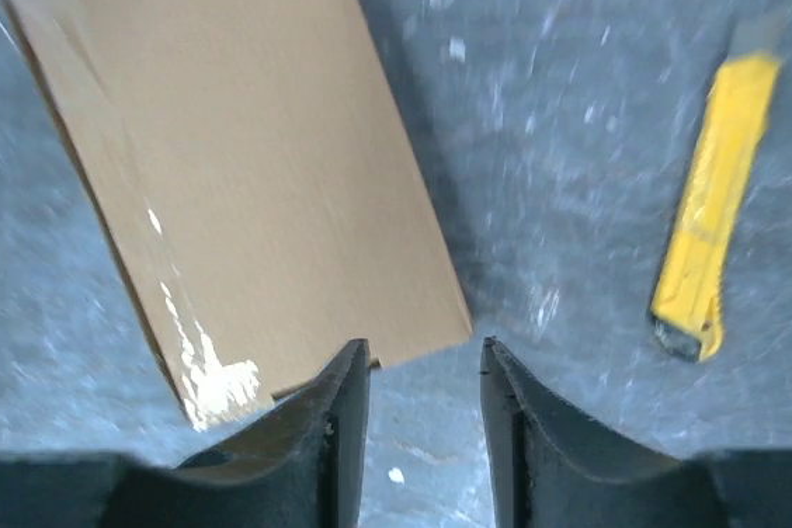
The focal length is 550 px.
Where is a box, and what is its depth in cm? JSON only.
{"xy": [215, 86], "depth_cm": 21.8}
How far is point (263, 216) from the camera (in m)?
0.23
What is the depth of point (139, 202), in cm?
22.9
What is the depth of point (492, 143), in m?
0.24
